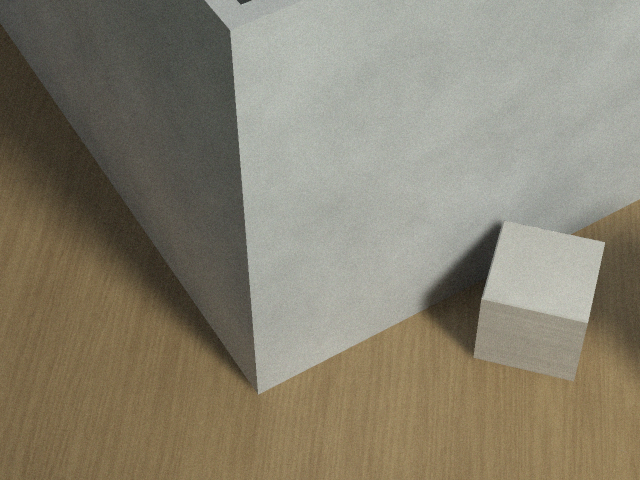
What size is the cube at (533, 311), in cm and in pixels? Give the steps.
Real size ≈ 6.4 cm
Endpoints: (521, 368), (552, 231)
Size in the image = √((552 - 521)² + (368 - 231)²) = 140 px
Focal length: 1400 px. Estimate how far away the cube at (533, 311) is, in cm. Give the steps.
Distance = focal length · real size / size in the image = 1400 · 6.4 / 140 = 64.0 cm
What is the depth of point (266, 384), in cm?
63.1
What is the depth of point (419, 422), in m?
0.623
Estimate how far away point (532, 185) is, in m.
0.639
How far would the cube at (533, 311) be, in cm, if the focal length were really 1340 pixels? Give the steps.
Distance = focal length · real size / size in the image = 1340 · 6.4 / 140 = 61.3 cm
